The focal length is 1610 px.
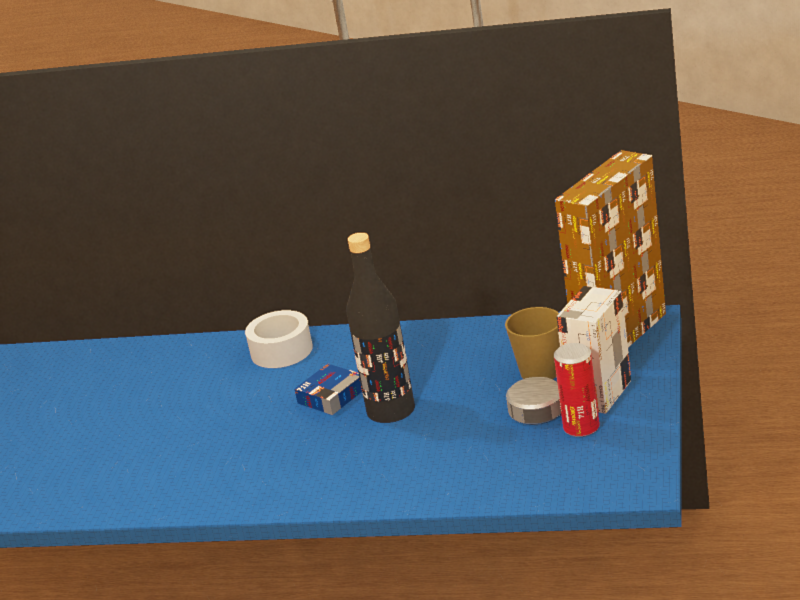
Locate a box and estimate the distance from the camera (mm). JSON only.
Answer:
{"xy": [329, 389], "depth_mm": 2505}

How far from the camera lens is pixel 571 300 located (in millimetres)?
2368

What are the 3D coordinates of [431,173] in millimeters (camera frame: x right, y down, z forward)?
(58, -233, 2962)

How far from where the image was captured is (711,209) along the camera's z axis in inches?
172.16

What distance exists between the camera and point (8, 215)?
3.147 meters

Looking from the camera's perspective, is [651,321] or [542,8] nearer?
[651,321]

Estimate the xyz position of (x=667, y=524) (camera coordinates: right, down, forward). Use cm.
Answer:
(36.1, 30.3, 217.0)

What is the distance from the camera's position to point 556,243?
9.832ft

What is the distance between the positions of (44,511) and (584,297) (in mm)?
862

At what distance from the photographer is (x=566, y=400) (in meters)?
2.310

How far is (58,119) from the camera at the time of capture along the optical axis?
3.022 metres

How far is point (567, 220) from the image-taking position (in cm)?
238.8

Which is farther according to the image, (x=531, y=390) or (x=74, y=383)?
(x=74, y=383)

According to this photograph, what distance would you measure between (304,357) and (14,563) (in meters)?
1.149

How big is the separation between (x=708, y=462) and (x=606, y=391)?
1.093 m

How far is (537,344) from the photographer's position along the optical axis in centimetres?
243.4

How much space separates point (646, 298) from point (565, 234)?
0.219 metres
